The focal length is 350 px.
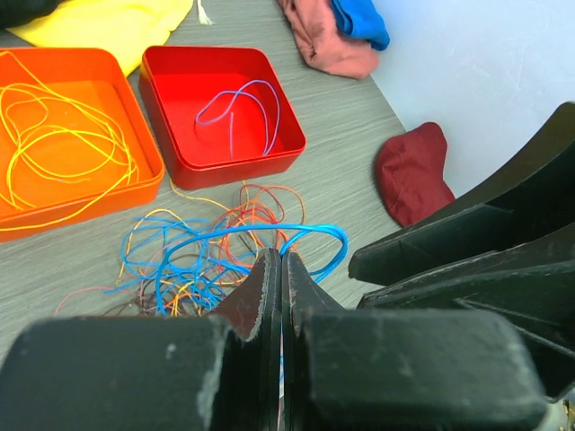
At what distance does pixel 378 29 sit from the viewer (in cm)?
67.5

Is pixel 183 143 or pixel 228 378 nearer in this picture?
pixel 228 378

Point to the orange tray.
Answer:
[90, 199]

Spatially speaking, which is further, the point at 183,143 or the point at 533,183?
the point at 183,143

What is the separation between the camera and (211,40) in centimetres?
57.1

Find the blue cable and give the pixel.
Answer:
(319, 228)

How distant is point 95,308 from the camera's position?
1.175 ft

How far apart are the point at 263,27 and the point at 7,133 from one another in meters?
0.449

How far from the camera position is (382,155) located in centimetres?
62.6

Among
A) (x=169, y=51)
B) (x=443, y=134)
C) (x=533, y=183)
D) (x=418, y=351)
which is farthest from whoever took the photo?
(x=443, y=134)

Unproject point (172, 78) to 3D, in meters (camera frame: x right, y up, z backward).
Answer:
(-0.166, 0.200, -0.505)

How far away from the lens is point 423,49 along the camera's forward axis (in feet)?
2.231

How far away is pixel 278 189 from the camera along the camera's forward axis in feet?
1.698

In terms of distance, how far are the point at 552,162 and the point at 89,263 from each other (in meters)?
0.399

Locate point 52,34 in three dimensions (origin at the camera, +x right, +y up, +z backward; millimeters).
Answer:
(-294, 228, -435)

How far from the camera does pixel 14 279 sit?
13.28 inches

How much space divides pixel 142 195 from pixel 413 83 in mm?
583

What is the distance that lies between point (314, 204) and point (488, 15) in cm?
43.5

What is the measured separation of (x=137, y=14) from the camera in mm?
487
